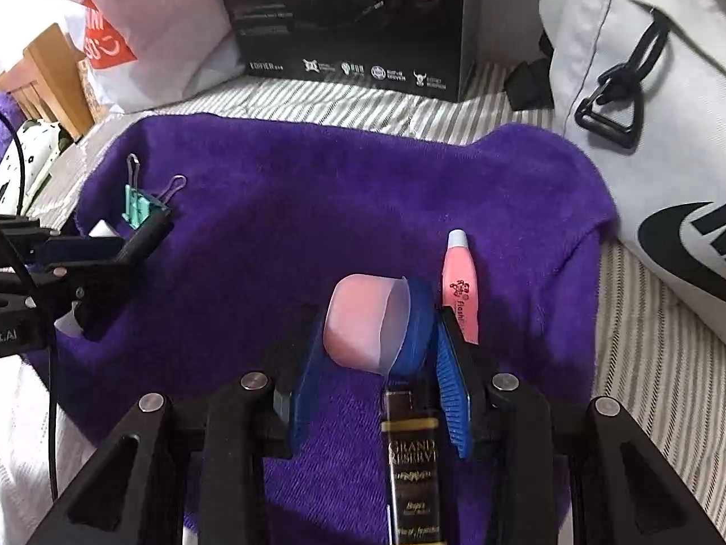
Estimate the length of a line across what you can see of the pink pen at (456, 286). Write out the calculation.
True size ≈ 1.6 cm
Opposite edges: (442, 286), (477, 286)
Size in the image = 477 - 442 = 35 px
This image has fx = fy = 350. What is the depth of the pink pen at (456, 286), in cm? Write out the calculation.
Distance = focal length · true size / size in the image = 350 · 1.6 / 35 = 16.0 cm
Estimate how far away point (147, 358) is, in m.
0.151
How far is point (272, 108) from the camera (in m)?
0.272
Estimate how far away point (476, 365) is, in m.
0.081
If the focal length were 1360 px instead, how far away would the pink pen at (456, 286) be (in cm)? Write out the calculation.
Distance = focal length · true size / size in the image = 1360 · 1.6 / 35 = 62.2 cm
